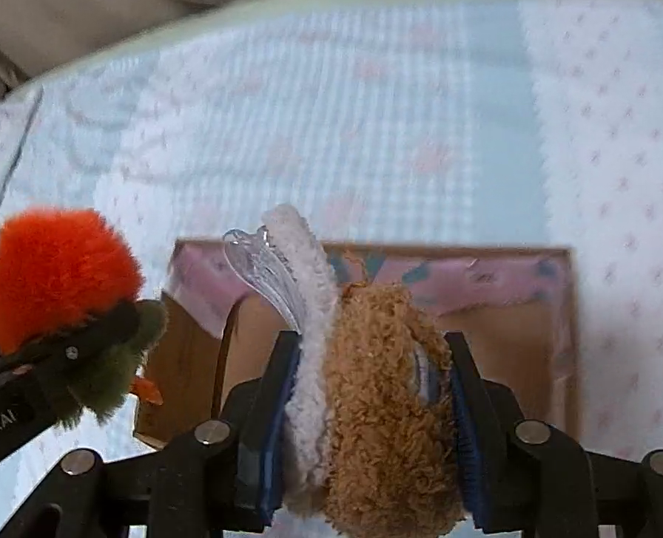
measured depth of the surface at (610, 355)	30.3 centimeters
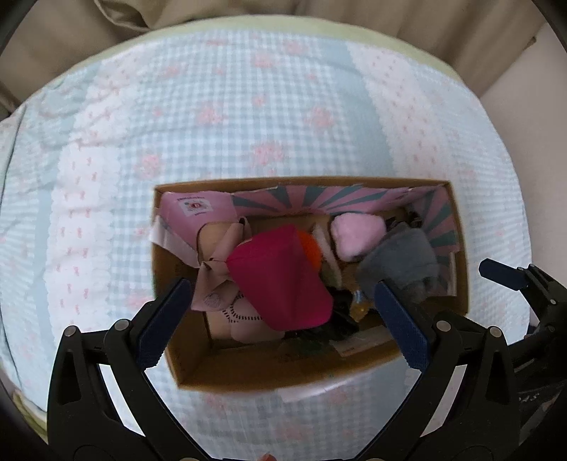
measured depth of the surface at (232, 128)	23.6 centimeters
